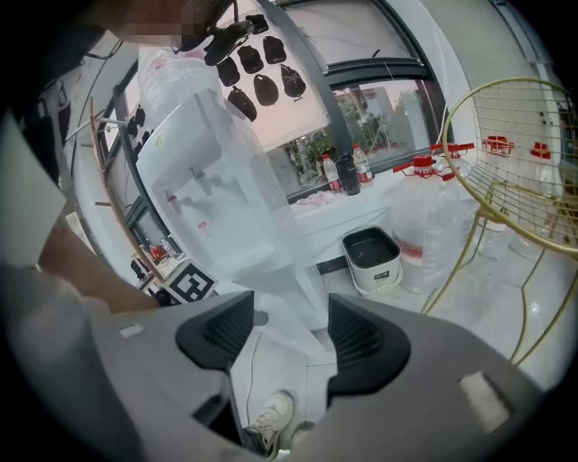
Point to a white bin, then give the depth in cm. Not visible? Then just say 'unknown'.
(372, 258), 53 centimetres
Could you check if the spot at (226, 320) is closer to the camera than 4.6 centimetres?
no
